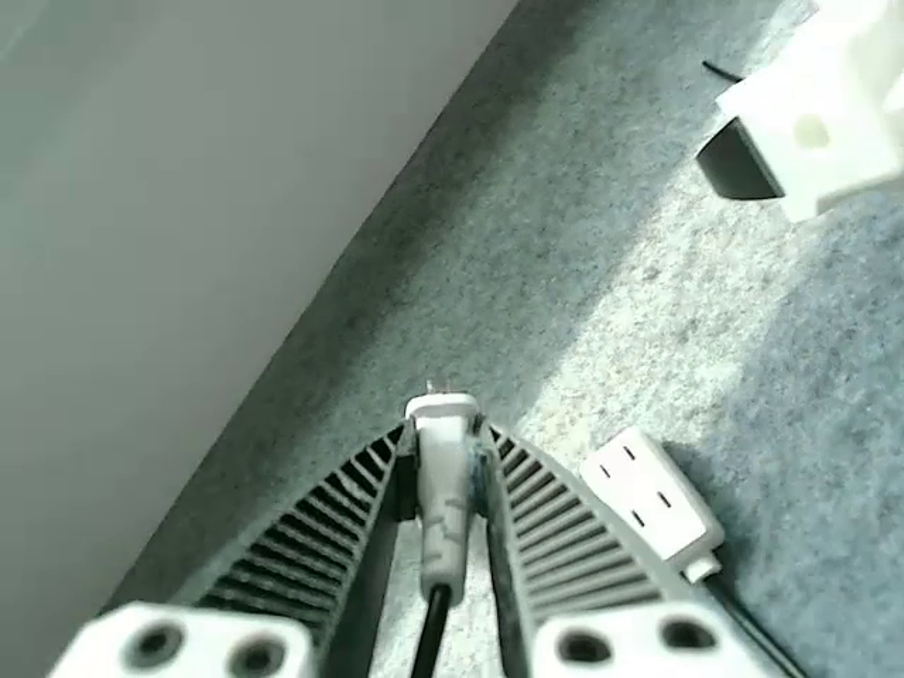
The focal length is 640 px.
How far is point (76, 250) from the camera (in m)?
0.398
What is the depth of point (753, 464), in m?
0.237
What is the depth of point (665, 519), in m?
0.226
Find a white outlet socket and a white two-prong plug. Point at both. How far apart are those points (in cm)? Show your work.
White outlet socket: at (653, 495), depth ≈ 23.4 cm
White two-prong plug: at (441, 458), depth ≈ 12.8 cm
Gap in the image plane ≈ 8.2 cm
Depth gap = 23.4 - 12.8 = 10.6 cm
Straight-line distance = sqrt(gap in the image plane^2 + depth gap^2) = sqrt(8.2^2 + 10.6^2) = 13.4 cm
